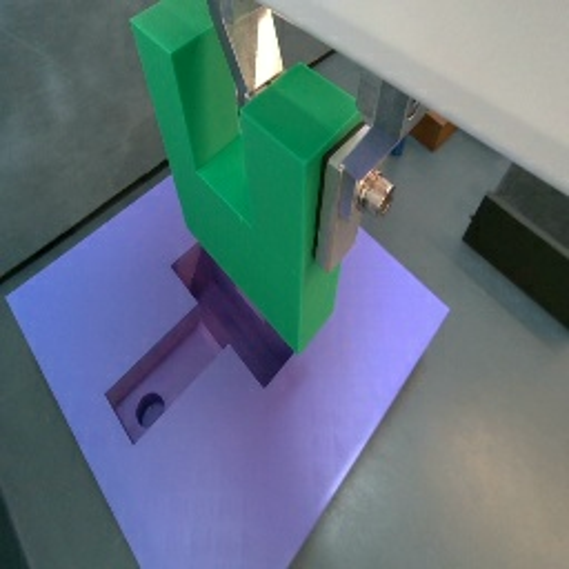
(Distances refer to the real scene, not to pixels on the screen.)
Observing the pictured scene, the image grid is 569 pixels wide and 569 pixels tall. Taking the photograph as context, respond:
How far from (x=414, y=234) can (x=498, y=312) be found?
96 millimetres

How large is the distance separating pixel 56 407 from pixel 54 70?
0.235m

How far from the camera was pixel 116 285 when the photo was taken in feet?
0.840

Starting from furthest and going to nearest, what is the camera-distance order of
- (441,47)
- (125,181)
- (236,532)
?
(125,181) → (236,532) → (441,47)

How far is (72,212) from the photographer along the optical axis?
0.339m

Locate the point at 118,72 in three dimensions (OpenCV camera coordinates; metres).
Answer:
(-0.163, -0.166, 0.354)

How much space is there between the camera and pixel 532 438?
0.272m

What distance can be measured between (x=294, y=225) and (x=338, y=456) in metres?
0.126

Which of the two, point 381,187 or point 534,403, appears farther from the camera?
point 534,403

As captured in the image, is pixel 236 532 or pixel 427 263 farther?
pixel 427 263

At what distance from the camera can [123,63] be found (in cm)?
35.6

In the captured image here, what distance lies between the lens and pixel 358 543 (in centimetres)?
23.6

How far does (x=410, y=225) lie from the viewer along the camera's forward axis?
0.367m

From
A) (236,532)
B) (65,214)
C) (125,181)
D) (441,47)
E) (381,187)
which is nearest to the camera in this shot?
(441,47)

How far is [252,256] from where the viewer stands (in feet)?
0.566

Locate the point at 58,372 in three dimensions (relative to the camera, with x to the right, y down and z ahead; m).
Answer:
(-0.143, 0.042, 0.225)

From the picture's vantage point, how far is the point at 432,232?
364 mm

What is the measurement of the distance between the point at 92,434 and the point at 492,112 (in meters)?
0.229

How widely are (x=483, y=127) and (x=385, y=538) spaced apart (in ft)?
0.770

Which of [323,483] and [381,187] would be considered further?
[323,483]

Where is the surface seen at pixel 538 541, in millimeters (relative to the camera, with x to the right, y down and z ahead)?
(182, 133, 241)

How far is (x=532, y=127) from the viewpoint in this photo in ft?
0.187

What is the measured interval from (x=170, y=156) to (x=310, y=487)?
0.162 m
